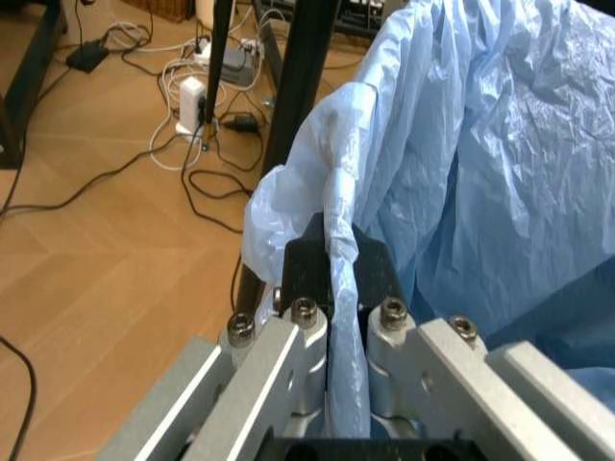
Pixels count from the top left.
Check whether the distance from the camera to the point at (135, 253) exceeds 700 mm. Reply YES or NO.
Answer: YES
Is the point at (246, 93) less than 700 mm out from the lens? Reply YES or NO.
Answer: NO
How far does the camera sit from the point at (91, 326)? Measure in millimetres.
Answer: approximately 749 mm
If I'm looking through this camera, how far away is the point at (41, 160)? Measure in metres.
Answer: approximately 0.971 m
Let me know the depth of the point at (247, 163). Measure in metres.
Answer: approximately 1.222 m
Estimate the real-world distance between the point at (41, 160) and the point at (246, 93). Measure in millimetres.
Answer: approximately 821 mm
